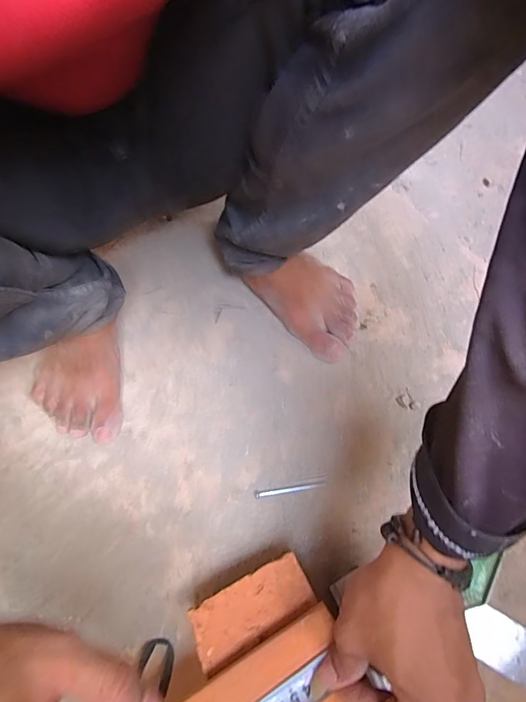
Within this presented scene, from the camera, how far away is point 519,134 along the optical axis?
23.64 inches

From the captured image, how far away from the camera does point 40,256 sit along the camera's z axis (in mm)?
318

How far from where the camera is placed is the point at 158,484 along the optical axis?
1.312 ft

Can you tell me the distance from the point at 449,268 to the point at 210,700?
49.0 cm

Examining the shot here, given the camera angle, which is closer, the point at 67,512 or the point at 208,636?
the point at 208,636

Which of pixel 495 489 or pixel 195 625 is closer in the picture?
pixel 495 489

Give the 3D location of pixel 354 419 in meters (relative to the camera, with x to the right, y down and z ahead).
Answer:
(0.098, 0.074, 0.417)

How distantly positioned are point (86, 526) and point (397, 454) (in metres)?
0.317

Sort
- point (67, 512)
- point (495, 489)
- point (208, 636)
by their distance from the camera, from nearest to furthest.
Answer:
point (495, 489)
point (208, 636)
point (67, 512)

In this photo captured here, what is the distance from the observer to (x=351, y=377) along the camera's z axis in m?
0.438

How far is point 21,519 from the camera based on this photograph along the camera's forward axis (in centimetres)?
39.3

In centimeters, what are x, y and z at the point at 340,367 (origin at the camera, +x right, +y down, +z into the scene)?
(8.9, 1.9, 44.4)

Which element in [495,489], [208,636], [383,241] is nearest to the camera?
[495,489]

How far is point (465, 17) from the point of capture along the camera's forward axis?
15.9 centimetres

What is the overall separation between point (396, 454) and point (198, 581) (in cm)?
22.7

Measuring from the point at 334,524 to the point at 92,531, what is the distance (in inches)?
9.28

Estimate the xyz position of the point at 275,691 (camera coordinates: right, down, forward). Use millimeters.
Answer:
(9, 237, 261)

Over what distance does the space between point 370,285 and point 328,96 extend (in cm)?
31.4

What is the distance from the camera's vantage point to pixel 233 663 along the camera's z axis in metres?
0.273

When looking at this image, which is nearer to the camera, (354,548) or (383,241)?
(354,548)

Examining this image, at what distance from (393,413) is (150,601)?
0.298m

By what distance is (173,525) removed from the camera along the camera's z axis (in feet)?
1.244

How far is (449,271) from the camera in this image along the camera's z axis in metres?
0.487
